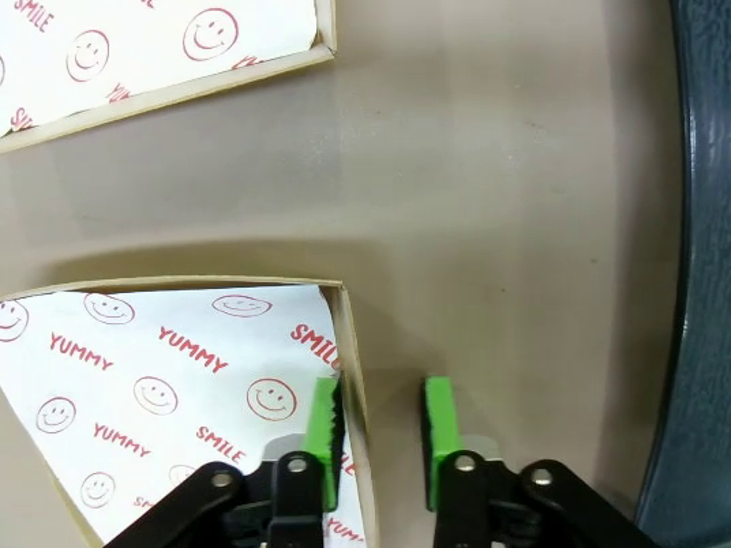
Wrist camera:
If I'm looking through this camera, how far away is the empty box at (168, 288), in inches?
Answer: 5.9
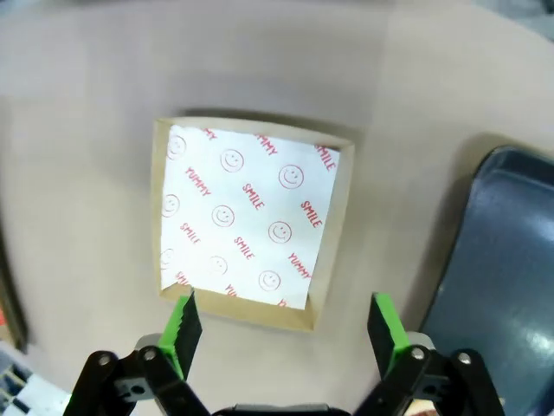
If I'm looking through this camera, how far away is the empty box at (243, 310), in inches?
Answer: 9.6
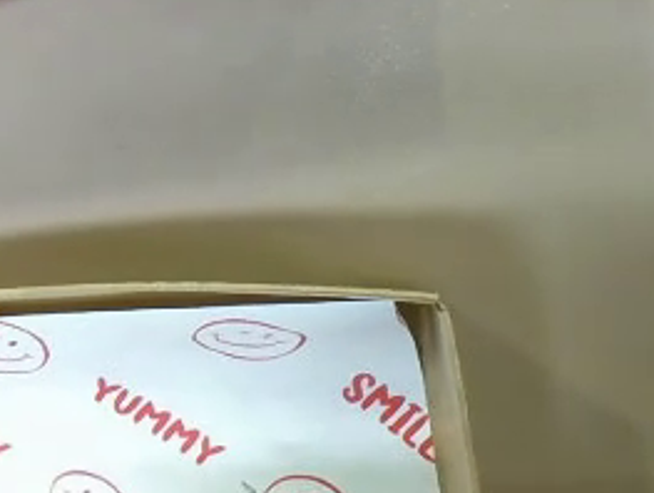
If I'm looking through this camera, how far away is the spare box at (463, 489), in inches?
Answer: 5.8
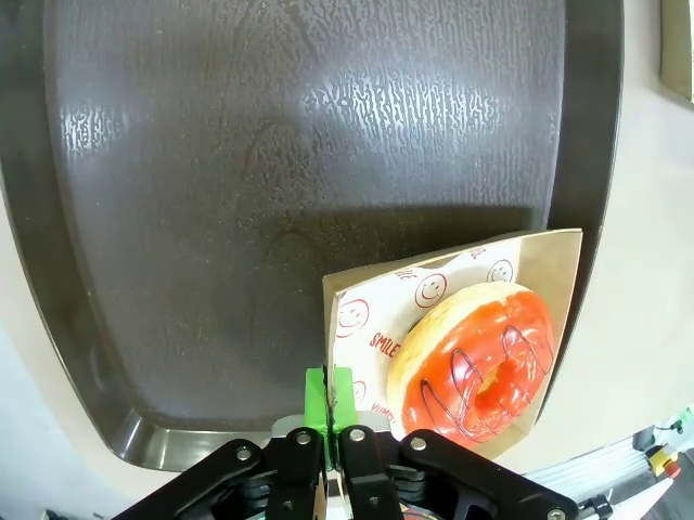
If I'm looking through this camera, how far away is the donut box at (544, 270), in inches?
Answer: 7.1
